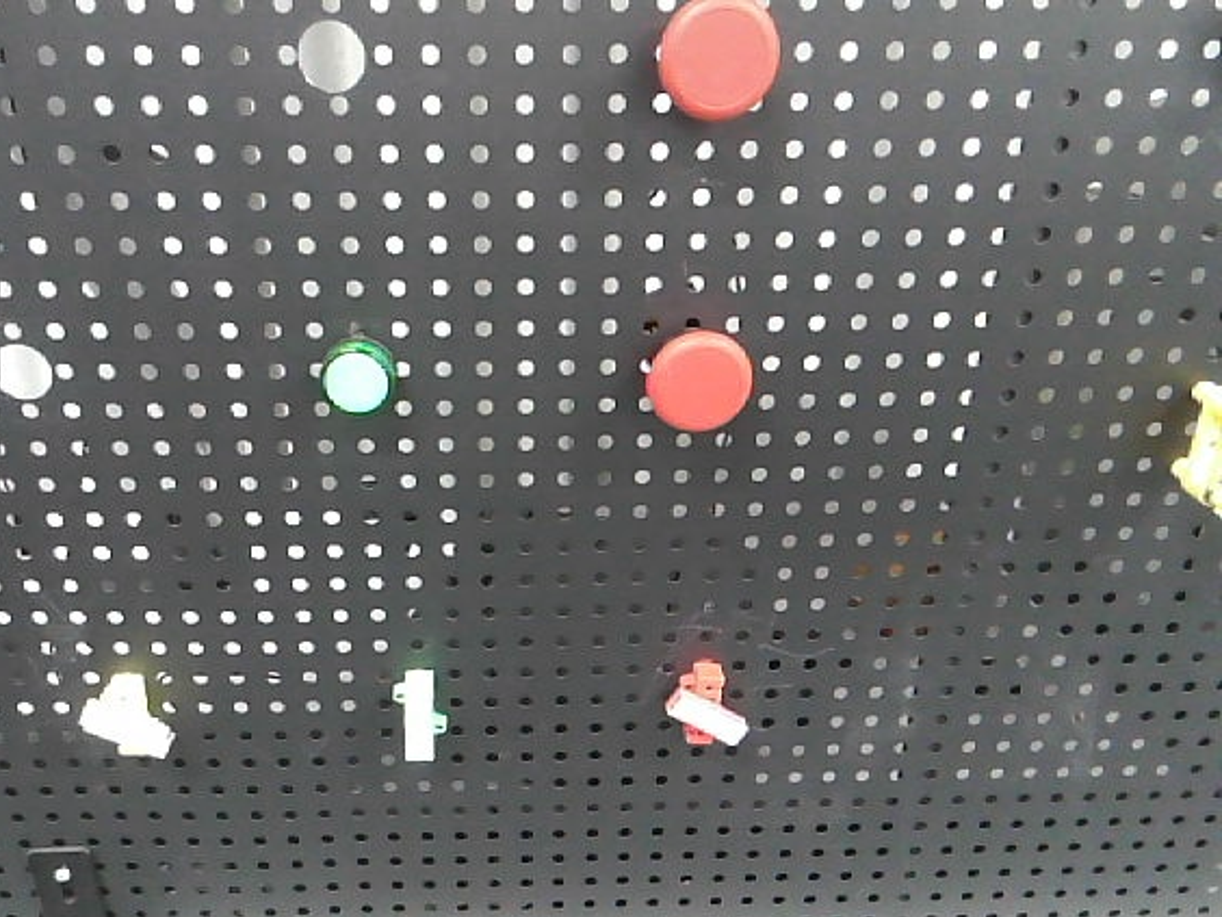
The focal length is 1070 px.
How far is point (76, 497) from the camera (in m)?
0.430
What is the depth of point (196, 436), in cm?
41.5
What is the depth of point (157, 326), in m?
0.397
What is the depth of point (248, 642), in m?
0.458
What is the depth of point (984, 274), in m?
0.401
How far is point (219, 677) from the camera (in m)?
0.468
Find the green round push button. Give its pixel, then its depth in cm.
(358, 376), 39.3 cm
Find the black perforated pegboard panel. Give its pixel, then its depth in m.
(310, 469), 0.423 m
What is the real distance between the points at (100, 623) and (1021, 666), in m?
0.408
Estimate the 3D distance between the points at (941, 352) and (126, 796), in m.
0.410
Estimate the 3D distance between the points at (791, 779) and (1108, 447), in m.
0.202
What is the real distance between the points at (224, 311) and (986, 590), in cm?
33.9
